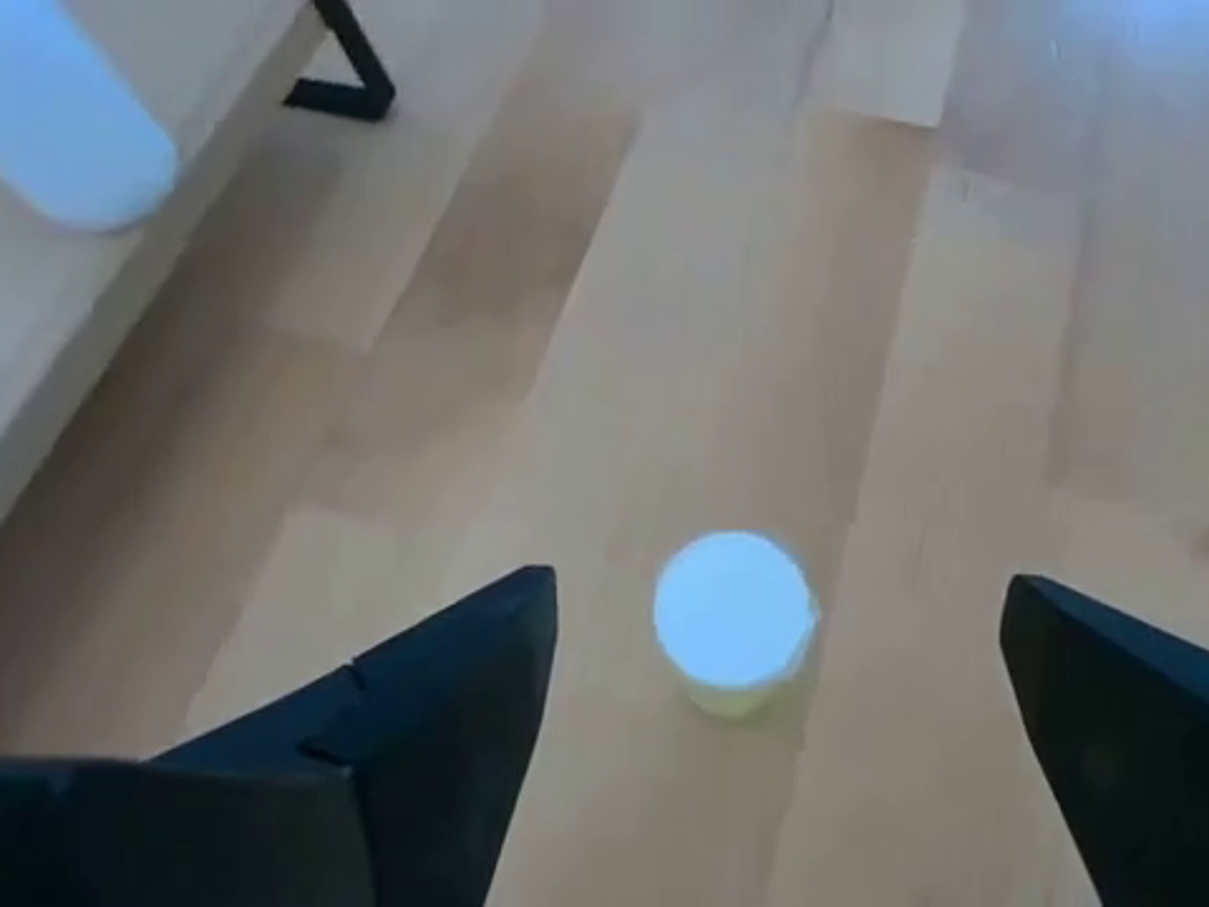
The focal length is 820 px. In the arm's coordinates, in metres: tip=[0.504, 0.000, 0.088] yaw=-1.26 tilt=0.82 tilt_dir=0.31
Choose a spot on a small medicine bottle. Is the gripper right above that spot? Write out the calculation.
Small medicine bottle: pixel (736, 616)
Going straight down, the gripper lands at: (766, 653)
Offset right in the picture ≈ -0.004 m
Offset up in the picture ≈ 0.006 m
Picture right, in the arm's axes = (cos(yaw), sin(yaw)) = (cos(-1.26), sin(-1.26)) = (0.306, -0.952)
Picture up, in the arm's axes = (-sin(yaw), cos(yaw)) = (0.952, 0.306)
Move = offset right × picture right + offset up × picture up = -0.004 × (0.306, -0.952) + 0.006 × (0.952, 0.306) = (0.004, 0.006) m
New position = tip + move = (0.504, 0.000) + (0.004, 0.006) = (0.508, 0.006) m
Distance to move = √(0.004² + 0.006²) = 0.007 m
Lined up (within 0.02 m)? 0.007 < 0.02, so yes
